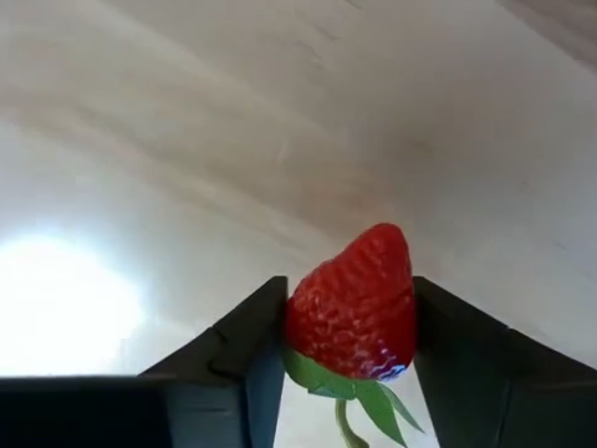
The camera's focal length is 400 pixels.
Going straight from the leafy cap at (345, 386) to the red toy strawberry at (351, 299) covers 0.019 m.
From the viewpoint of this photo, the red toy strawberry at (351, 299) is 0.085 m away.
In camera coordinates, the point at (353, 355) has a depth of 0.083 m.
